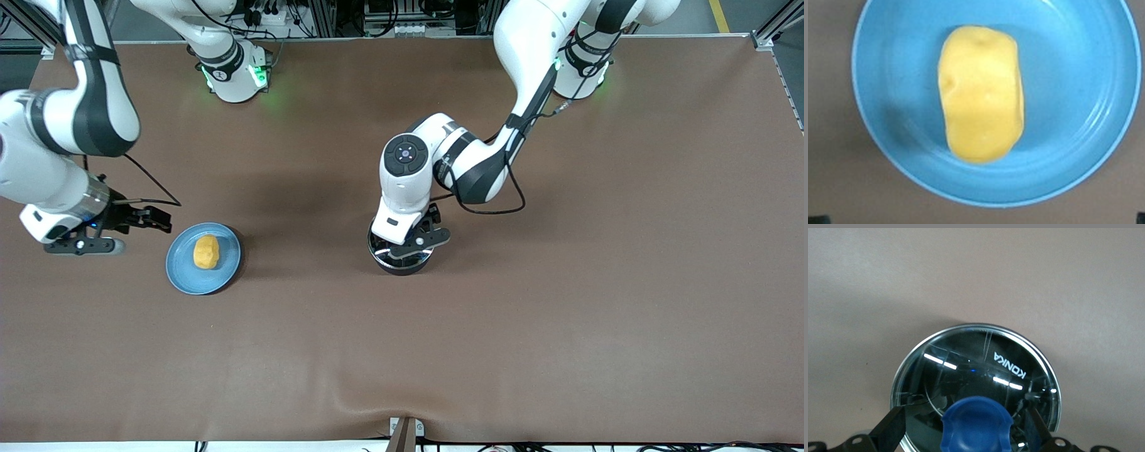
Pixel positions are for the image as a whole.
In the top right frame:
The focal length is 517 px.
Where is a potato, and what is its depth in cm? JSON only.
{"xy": [981, 91], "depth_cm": 32.6}
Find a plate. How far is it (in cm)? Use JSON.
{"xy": [1096, 48], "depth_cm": 36.2}
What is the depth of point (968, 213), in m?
0.392
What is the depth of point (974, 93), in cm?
32.6
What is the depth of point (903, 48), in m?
0.362
